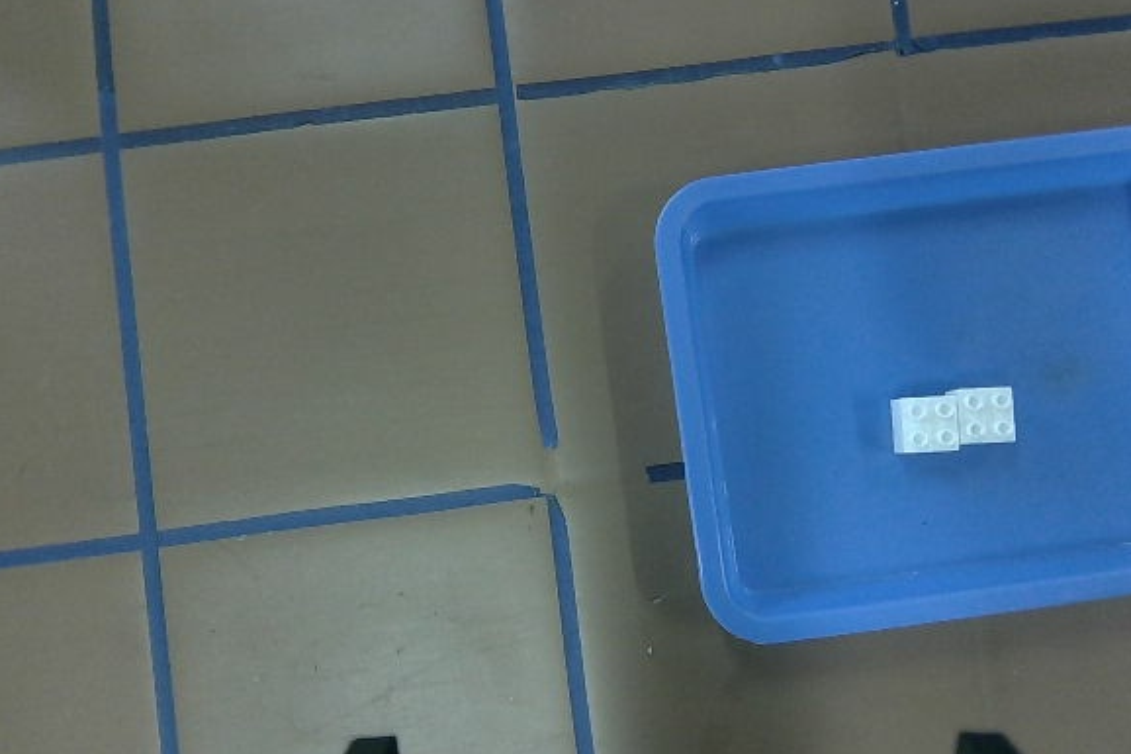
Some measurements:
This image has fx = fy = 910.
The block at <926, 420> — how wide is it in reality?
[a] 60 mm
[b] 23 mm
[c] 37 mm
c
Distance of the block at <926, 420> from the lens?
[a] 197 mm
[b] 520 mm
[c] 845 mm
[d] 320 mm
b
